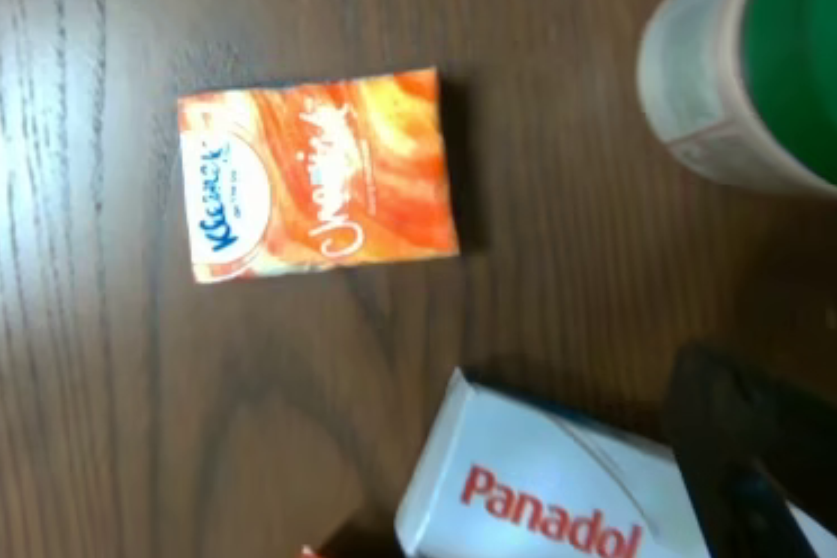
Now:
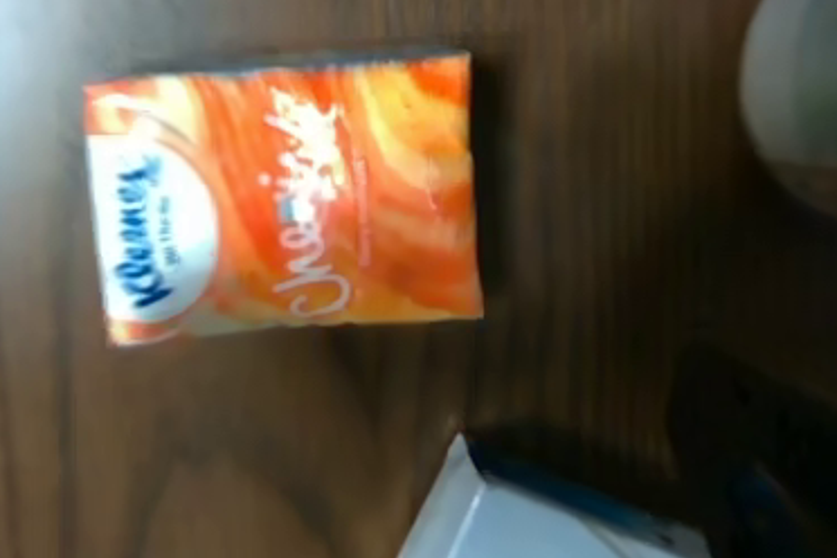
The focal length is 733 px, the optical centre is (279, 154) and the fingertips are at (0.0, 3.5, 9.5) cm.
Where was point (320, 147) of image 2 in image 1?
[337, 133]
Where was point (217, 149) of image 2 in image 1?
[267, 137]
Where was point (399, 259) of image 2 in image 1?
[395, 209]
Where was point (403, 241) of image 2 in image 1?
[398, 196]
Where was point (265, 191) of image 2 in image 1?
[301, 164]
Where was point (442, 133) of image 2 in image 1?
[420, 120]
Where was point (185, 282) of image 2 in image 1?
[247, 231]
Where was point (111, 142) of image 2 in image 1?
[196, 135]
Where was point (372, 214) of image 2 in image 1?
[375, 177]
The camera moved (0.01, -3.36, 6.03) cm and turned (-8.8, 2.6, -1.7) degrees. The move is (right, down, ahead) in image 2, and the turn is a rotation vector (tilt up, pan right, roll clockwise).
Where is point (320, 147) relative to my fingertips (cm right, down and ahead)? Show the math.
In image 1: (337, 133)
Lens distortion: small
Corrected for the turn = (337, 133) rotated by (8.8, -2.6, 1.7) degrees = (307, 20)
Shift in y = 20 - 147 = -127 px
Pixels from centre = 20 - 154 = -134 px
Depth = (focal length * move down - pixels from centre * move ahead) / shift = (733 * (-3.36) - (-134) * 6.03) / (-127) = (-2462.88 - (-808.02)) / (-127) = -1654.86 / (-127) = 13.0 cm
Right of the camera = (x - centre x) * depth / focal length = (320 - 279) * 13.0 / 733 = 0.7 cm
Down from the camera = (y - centre y) * depth / focal length = (147 - 154) * 13.0 / 733 = -0.1 cm
Offset = (right, down, depth) - fingertips = (0.7, -0.1, 13.0) - (0.0, 3.5, 9.5) = (0.7, -3.6, 3.5) cm
Between the fingers? no
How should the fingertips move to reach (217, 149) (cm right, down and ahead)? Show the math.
In image 1: (267, 137)
Lens distortion: small
Corrected for the turn = (267, 137) rotated by (8.8, -2.6, 1.7) degrees = (235, 22)
Shift in y = 22 - 149 = -127 px
Pixels from centre = 22 - 154 = -132 px
Depth = (focal length * move down - pixels from centre * move ahead) / shift = (733 * (-3.36) - (-132) * 6.03) / (-127) = (-2462.88 - (-795.96)) / (-127) = -1666.92 / (-127) = 13.1 cm
Right of the camera = (x - centre x) * depth / focal length = (217 - 279) * 13.1 / 733 = -1.1 cm
Down from the camera = (y - centre y) * depth / focal length = (149 - 154) * 13.1 / 733 = -0.1 cm
Offset = (right, down, depth) - fingertips = (-1.1, -0.1, 13.1) - (0.0, 3.5, 9.5) = (-1.1, -3.6, 3.6) cm
Between the fingers? no
